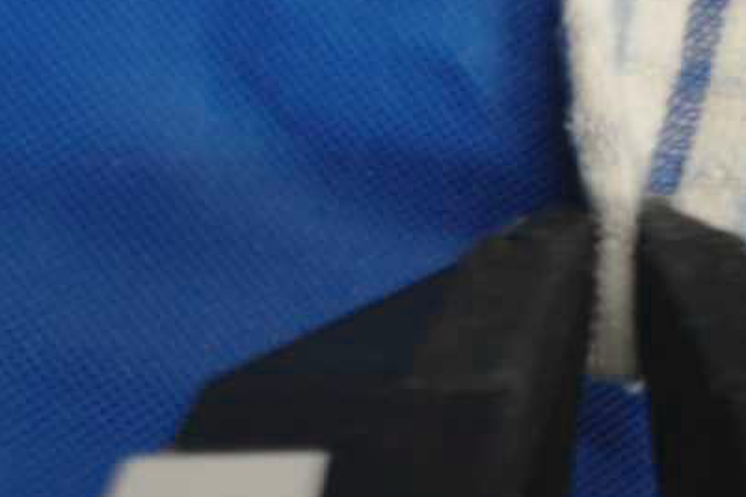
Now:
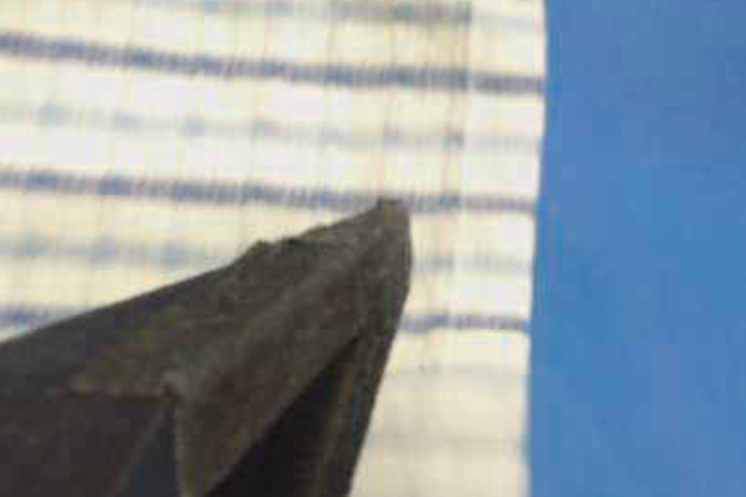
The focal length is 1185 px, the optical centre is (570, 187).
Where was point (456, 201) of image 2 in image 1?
out of view
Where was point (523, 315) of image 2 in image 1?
out of view
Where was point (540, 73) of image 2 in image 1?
out of view
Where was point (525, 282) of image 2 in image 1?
out of view
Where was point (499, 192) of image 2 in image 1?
out of view
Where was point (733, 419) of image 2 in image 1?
out of view
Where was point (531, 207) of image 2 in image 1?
out of view
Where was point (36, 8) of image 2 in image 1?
out of view
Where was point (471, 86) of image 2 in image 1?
out of view
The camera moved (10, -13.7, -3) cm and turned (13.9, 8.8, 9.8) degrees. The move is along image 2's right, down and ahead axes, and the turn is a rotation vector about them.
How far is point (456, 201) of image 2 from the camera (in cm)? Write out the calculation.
Same point in image 1: out of view, so can't triangulate
Depth ≈ 26.6 cm
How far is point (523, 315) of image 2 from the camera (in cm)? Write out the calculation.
Same point in image 1: out of view, so can't triangulate
Depth ≈ 26.3 cm
